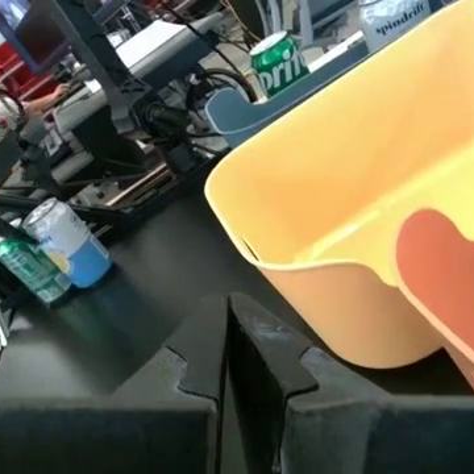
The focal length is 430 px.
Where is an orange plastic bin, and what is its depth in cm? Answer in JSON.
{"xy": [453, 129], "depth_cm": 36.8}
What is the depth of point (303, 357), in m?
0.07
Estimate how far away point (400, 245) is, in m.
0.18
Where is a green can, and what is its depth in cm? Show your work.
Position in the image: (277, 58)
Edges: (257, 73), (299, 51)
Size in pixels = sqrt((299 - 257)^2 + (73 - 51)^2) = 47 px
True size: about 5.9 cm
Depth = focal length * true size / size in pixels = 430 * 5.9 / 47 = 54.0 cm
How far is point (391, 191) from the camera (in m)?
0.38
